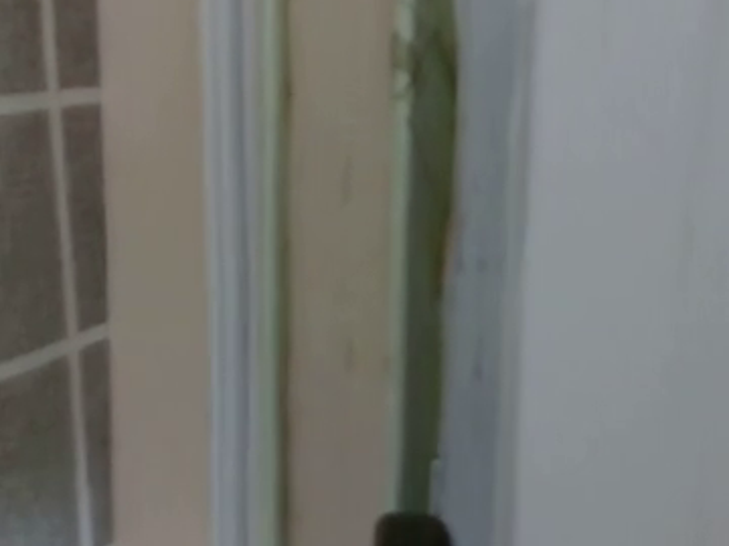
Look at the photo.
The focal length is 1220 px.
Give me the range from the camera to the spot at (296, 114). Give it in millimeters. 163 millimeters
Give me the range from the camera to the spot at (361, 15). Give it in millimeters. 158 millimeters
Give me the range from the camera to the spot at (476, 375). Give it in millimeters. 167 millimeters
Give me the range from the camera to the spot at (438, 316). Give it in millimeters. 165 millimeters
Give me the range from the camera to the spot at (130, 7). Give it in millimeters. 196 millimeters
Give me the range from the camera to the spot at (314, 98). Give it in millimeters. 162 millimeters
